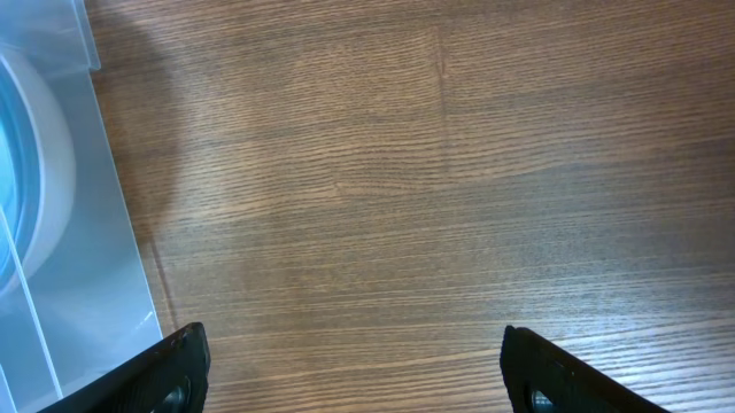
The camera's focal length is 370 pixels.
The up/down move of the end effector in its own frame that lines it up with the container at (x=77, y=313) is 11.2 cm down.
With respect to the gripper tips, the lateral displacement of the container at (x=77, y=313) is 21.0 cm left.
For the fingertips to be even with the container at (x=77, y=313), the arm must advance 13.8 cm.
